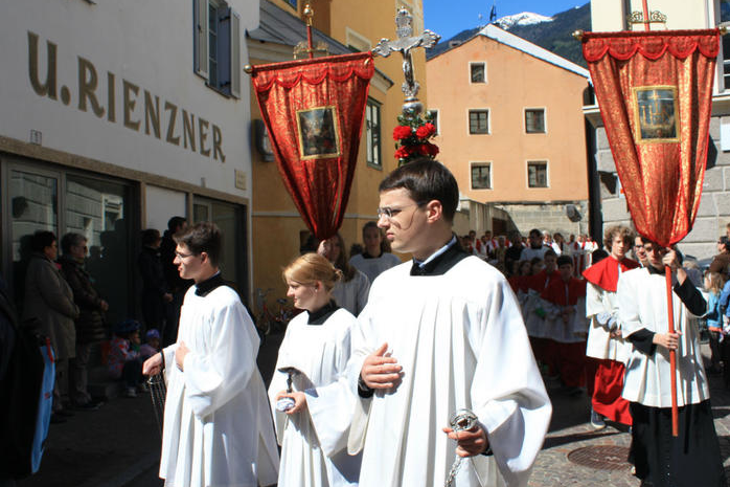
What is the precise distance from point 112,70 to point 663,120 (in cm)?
703

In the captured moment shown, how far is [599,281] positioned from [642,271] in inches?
46.6

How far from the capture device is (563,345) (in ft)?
31.4

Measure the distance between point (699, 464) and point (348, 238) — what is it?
13.9 metres

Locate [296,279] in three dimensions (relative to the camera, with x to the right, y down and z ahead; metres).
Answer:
(-0.35, 0.18, 3.77)

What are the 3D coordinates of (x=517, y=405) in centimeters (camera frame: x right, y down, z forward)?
(49, 52, 234)

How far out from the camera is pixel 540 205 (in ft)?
134

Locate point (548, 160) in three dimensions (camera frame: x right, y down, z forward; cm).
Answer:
(1051, -473, 4203)

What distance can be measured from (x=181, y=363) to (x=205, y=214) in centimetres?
965

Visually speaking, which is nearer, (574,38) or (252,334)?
(252,334)

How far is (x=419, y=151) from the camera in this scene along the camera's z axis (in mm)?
6044

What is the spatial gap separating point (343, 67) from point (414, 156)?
38.3 inches

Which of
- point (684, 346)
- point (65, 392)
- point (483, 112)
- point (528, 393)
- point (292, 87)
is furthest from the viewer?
point (483, 112)

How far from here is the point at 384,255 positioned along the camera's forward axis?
692cm

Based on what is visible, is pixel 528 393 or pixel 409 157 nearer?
pixel 528 393

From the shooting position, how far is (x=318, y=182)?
6214 millimetres

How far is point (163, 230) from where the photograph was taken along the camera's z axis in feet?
36.8

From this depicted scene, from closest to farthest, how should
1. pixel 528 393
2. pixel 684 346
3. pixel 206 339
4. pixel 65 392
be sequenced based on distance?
pixel 528 393
pixel 206 339
pixel 684 346
pixel 65 392

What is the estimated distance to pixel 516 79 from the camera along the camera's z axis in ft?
138

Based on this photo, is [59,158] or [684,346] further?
[59,158]

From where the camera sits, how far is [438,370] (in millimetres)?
2457

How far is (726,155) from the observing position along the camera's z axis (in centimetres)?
1403

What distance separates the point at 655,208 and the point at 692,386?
1.33 m
